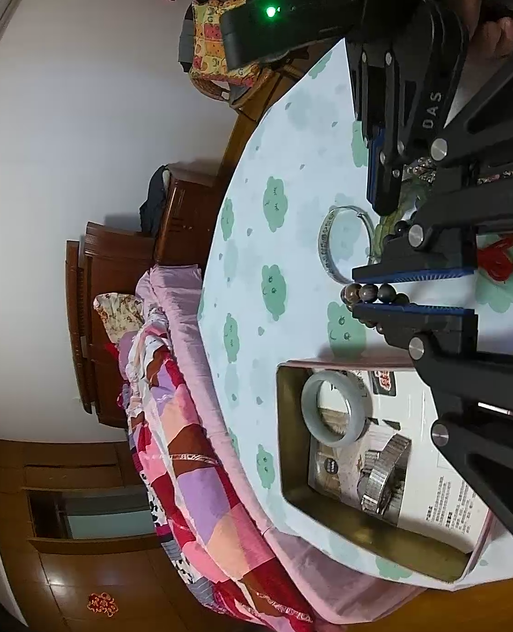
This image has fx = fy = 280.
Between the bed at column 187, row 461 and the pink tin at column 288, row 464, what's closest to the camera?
The pink tin is nearer.
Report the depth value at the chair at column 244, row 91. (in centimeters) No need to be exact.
It's 83 cm away.
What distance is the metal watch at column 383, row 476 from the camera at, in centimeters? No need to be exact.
That's 17 cm.
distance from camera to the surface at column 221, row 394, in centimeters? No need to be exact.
It's 44 cm away.
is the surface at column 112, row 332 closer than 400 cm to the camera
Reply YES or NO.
YES
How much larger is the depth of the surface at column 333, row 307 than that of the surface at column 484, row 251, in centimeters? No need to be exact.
Depth difference is 12 cm.
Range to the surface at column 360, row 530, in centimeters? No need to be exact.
The surface at column 360, row 530 sits about 17 cm away.
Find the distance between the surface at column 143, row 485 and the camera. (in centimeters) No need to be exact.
I'd say 260 cm.
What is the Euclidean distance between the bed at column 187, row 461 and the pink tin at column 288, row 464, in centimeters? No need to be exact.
About 76 cm apart.
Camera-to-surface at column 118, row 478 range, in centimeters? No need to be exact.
About 260 cm from the camera.
